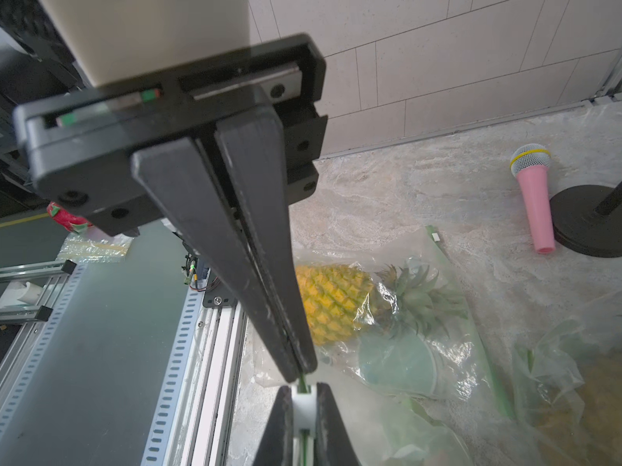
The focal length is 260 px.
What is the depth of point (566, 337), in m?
0.263
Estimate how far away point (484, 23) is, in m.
0.478
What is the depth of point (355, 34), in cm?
50.2
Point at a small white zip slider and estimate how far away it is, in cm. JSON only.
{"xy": [304, 408], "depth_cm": 8.2}
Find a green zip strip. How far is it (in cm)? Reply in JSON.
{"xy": [302, 379], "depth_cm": 9.1}
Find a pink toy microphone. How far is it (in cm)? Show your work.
Location: (533, 198)
Edge pixels: (529, 144), (534, 248)
Size in pixels = √((534 − 529)² + (248 − 144)²) = 104 px
Physical size ≈ 16.6 cm
Depth = focal length × physical size ÷ size in pixels = 260 × 16.6 ÷ 104 = 41.5 cm
